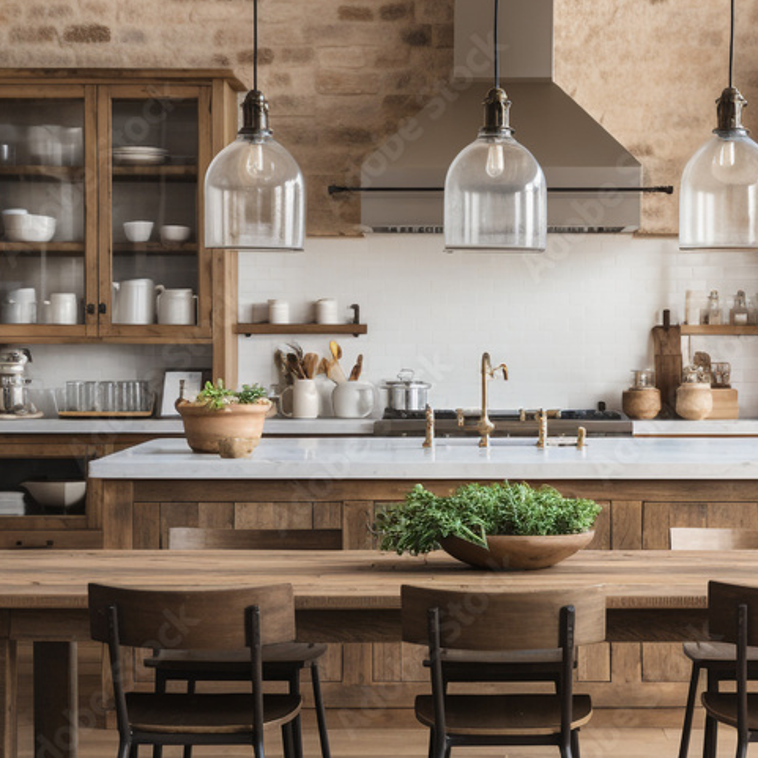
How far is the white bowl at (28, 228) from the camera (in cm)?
703.5
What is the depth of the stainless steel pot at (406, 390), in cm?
741.4
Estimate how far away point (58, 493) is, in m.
6.918
